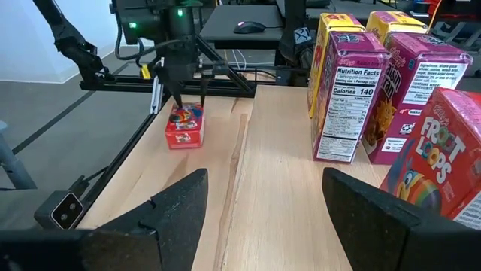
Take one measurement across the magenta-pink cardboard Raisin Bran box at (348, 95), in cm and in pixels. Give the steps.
Real size ~ 12.8 cm
Edge pixels: (335, 160), (362, 33)
Apparent size = sqrt((362 - 335)**2 + (160 - 33)**2) = 130 px
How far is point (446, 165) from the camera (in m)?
0.124
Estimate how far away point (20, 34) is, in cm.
249.7
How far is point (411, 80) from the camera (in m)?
0.204
